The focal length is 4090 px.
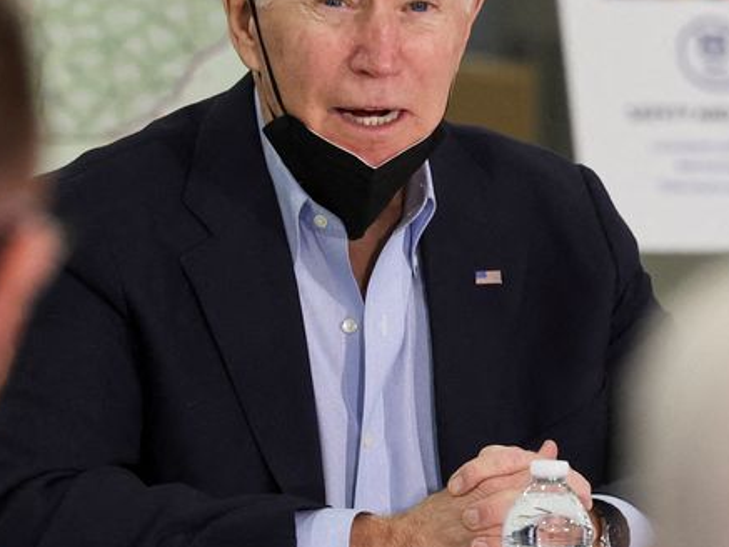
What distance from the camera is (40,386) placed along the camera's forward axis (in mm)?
4860

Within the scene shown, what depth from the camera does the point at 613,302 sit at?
5436 millimetres

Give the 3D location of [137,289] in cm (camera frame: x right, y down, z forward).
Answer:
(-28, 2, 500)

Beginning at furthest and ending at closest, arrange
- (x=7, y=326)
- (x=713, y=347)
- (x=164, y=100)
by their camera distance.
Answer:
1. (x=164, y=100)
2. (x=7, y=326)
3. (x=713, y=347)

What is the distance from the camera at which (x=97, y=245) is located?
507cm

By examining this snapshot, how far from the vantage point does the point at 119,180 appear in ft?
17.1

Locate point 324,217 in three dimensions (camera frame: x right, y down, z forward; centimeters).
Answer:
(-5, -7, 521)

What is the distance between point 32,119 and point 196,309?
12.2ft

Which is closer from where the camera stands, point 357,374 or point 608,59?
point 357,374

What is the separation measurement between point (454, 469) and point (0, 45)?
12.6 feet

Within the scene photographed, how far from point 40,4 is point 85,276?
3.46 m

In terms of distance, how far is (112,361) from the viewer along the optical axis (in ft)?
16.2

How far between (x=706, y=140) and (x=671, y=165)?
13cm

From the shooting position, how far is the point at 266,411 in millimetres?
4968

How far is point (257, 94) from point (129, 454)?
0.72m

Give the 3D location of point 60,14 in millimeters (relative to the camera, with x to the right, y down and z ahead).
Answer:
(-634, -542, 8549)

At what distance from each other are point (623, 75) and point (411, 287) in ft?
13.0

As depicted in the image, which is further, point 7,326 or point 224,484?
point 224,484

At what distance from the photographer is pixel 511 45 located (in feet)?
29.8

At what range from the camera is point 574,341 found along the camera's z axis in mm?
5305

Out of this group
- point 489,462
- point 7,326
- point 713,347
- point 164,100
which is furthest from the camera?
point 164,100

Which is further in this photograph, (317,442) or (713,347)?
(317,442)

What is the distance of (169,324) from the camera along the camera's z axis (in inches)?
197
